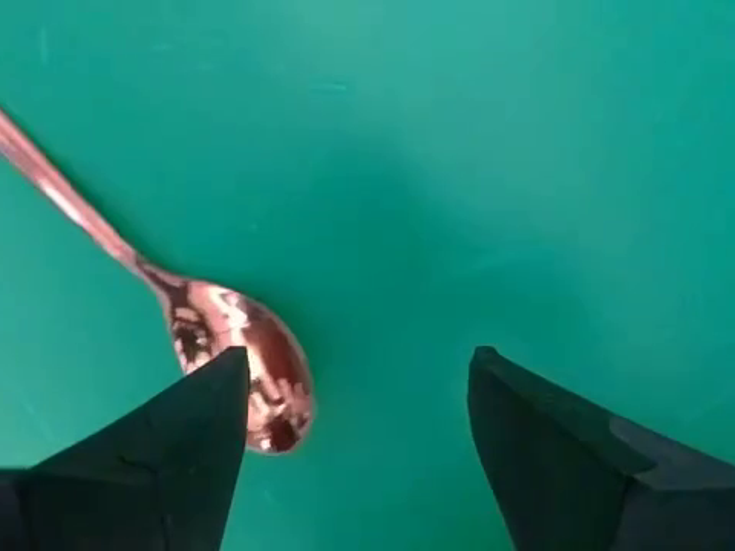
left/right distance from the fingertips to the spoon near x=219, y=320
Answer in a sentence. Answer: To line the gripper up with the spoon near x=219, y=320, it needs to move 0.036 m to the left.
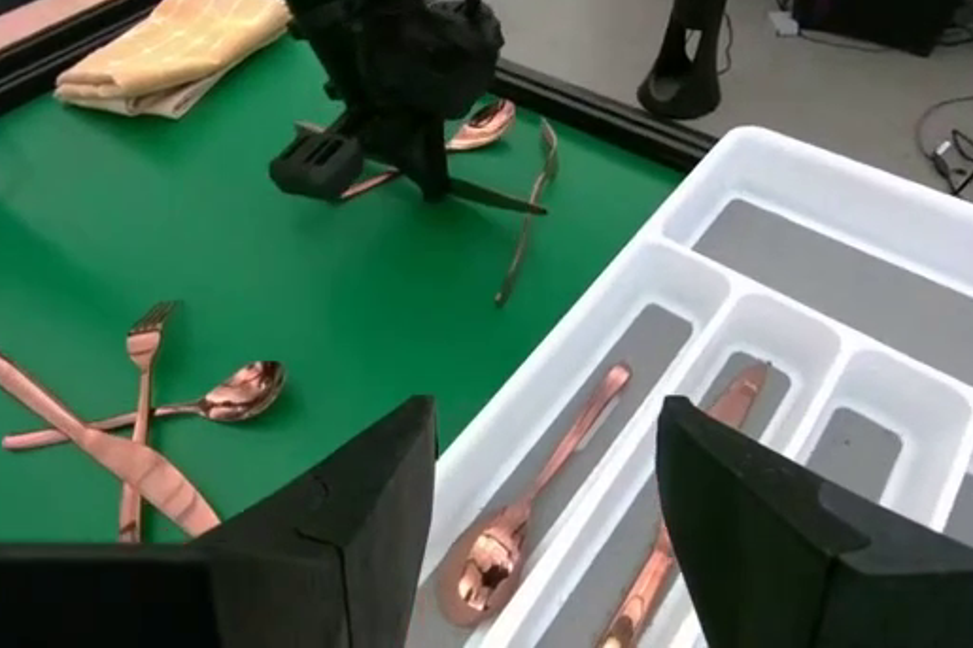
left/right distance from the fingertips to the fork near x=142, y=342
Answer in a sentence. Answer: To line the gripper up with the fork near x=142, y=342, it needs to move 0.214 m to the left.
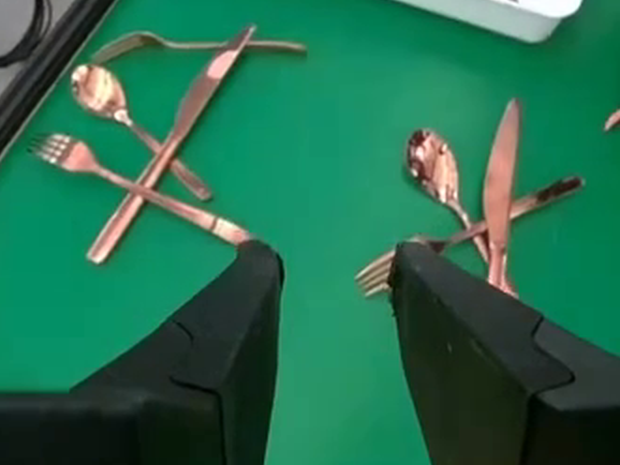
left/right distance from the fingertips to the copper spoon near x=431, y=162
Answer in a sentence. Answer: To line the gripper up with the copper spoon near x=431, y=162, it needs to move 0.094 m to the right.
